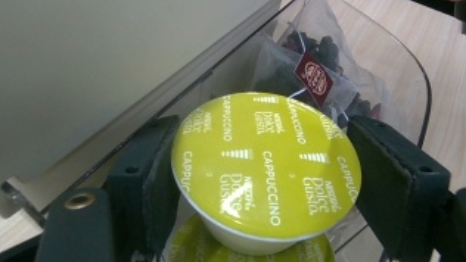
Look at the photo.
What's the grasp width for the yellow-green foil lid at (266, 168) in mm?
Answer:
Close to 48 mm.
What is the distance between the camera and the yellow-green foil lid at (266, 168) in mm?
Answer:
Close to 78 mm.
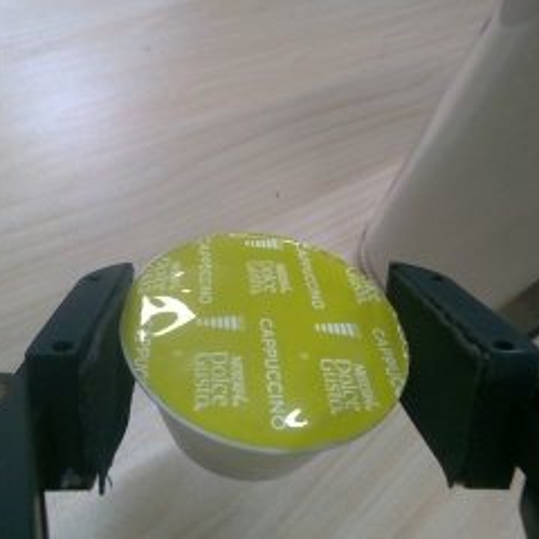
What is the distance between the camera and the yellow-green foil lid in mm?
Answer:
Close to 79 mm.
